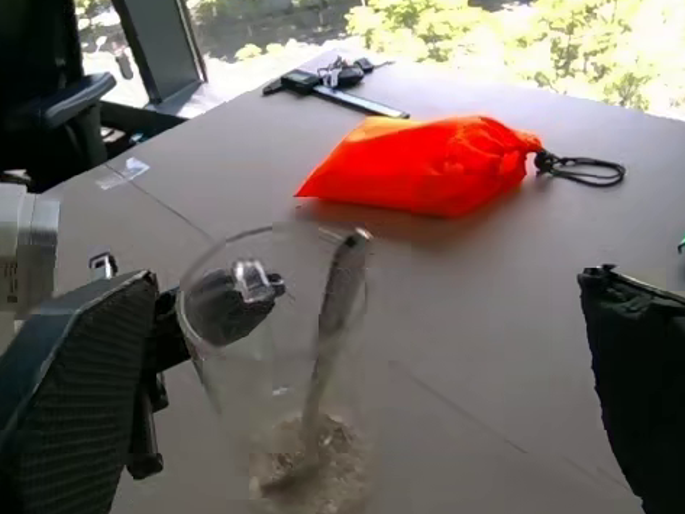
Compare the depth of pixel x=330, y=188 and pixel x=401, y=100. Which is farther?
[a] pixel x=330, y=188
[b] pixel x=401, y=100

[b]

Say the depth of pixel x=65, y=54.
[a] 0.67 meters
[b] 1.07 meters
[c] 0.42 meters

[b]

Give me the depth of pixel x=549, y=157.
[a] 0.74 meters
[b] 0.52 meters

[b]

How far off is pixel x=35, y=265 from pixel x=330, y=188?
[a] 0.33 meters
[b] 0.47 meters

[a]

